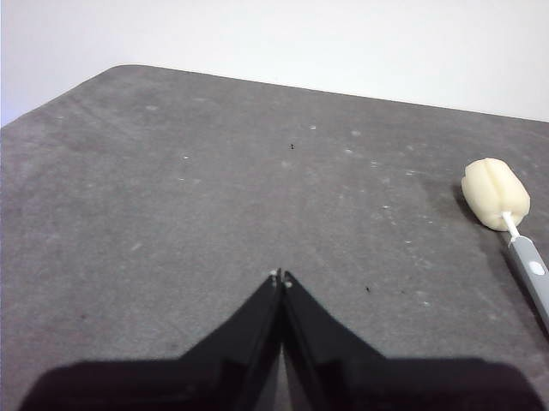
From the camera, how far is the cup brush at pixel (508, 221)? From the lens, the cup brush at pixel (508, 221) is about 0.38 m away.
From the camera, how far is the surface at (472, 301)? From the lens, the surface at (472, 301) is about 0.30 m away.
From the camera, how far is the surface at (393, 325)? From the lens, the surface at (393, 325) is about 0.27 m away.
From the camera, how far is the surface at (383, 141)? From the lens, the surface at (383, 141) is about 0.56 m away.
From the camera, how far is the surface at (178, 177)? From the lens, the surface at (178, 177) is about 0.41 m away.
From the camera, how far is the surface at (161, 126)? From the lens, the surface at (161, 126) is about 0.51 m away.
